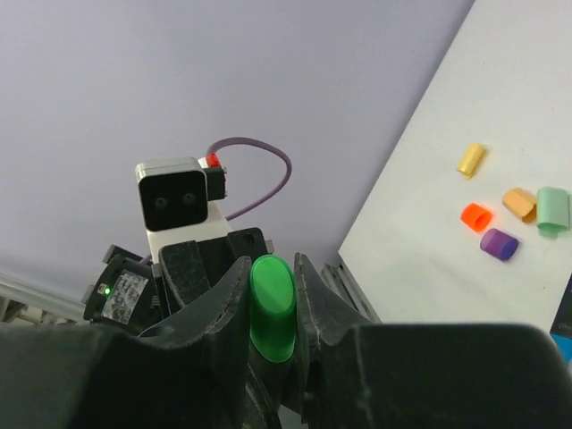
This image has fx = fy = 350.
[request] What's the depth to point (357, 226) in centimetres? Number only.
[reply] 73.5
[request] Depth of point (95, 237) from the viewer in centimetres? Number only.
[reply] 72.2
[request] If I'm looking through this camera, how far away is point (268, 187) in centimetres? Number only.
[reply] 73.0
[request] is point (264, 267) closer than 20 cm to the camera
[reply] Yes.
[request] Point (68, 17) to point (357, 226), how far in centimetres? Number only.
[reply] 64.8
